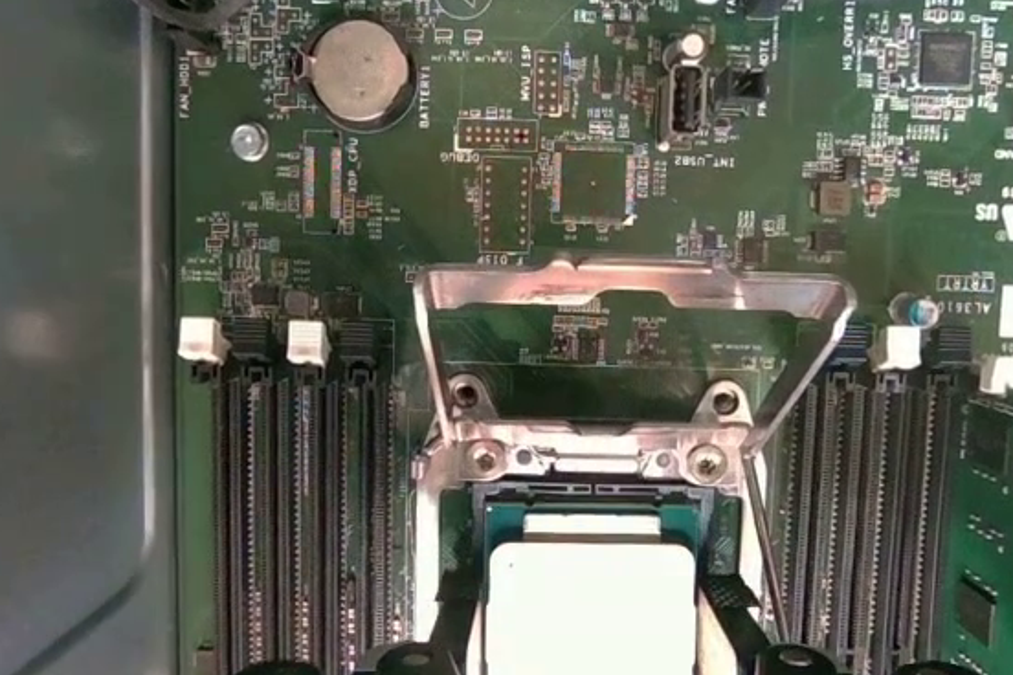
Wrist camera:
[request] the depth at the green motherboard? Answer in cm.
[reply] approx. 15.5 centimeters
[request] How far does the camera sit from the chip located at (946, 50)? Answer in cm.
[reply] approx. 15.5 centimeters
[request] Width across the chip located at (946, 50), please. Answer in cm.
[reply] approx. 1.1 centimeters
